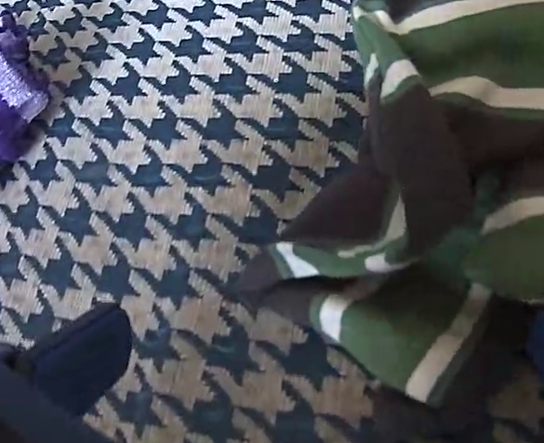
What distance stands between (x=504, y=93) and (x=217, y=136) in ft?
0.395

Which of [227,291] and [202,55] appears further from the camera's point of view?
[202,55]

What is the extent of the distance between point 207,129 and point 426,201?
0.123 m

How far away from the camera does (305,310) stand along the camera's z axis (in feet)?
0.574

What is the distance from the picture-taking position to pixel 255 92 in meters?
0.247

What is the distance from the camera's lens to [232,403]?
0.180m

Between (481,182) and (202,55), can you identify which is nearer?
(481,182)

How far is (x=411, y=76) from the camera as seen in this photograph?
0.492ft

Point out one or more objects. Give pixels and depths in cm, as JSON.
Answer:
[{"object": "houndstooth mat", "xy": [195, 90], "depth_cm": 25.5}]

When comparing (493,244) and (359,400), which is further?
(359,400)

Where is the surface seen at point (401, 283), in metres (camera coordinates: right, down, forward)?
(0.034, 0.017, 0.161)

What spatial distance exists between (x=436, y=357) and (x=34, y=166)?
0.608 ft

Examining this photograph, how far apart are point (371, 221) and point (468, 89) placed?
4.3 cm

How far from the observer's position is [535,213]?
0.135 m

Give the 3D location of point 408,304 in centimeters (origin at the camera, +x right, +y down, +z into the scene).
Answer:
(3.5, 2.2, 15.9)

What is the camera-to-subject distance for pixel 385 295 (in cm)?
16.1

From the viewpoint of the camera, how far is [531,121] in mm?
148

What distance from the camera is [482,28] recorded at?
15.4 centimetres
